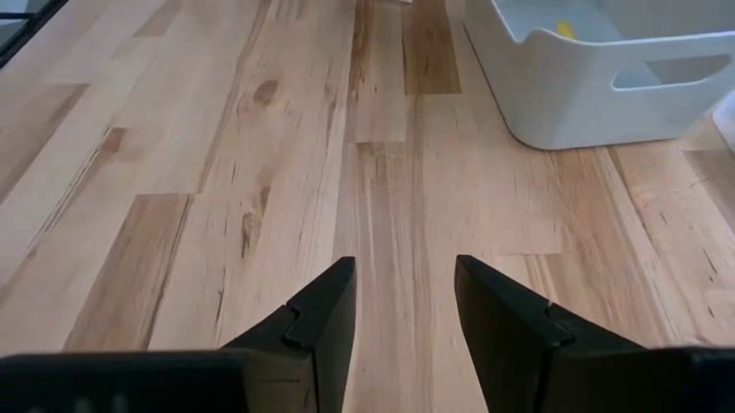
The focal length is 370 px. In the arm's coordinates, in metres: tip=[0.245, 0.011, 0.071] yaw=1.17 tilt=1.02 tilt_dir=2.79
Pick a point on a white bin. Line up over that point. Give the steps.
White bin: pixel (590, 91)
Spot straight below the gripper: (411, 352)
Gap right in the picture: about 0.103 m
Gap up in the picture: about 0.120 m
Picture right, in the arm's axes = (cos(yaw), sin(yaw)) = (cos(1.17), sin(1.17)) = (0.390, 0.921)
Picture up, in the arm's axes = (-sin(yaw), cos(yaw)) = (-0.921, 0.390)
Move = gap right * picture right + gap up * picture up = 0.103 * (0.390, 0.921) + 0.120 * (-0.921, 0.390) = (-0.070, 0.142) m
Target = tip + move = (0.245, 0.011) + (-0.070, 0.142) = (0.175, 0.153) m
Distance to move = sqrt((-0.070)^2 + 0.142^2) = 0.158 m
Lined up already (within 0.02 m)? 0.158 >= 0.02, so no
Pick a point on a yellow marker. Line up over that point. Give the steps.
Yellow marker: pixel (565, 26)
Spot straight below the gripper: (411, 352)
Gap right in the picture: about 0.149 m
Gap up in the picture: about 0.268 m
Picture right, in the arm's axes = (cos(yaw), sin(yaw)) = (cos(1.17), sin(1.17)) = (0.390, 0.921)
Picture up, in the arm's axes = (-sin(yaw), cos(yaw)) = (-0.921, 0.390)
Move = gap right * picture right + gap up * picture up = 0.149 * (0.390, 0.921) + 0.268 * (-0.921, 0.390) = (-0.189, 0.242) m
Target = tip + move = (0.245, 0.011) + (-0.189, 0.242) = (0.056, 0.253) m
Distance to move = sqrt((-0.189)^2 + 0.242^2) = 0.307 m
Lined up already (within 0.02 m)? 0.307 >= 0.02, so no
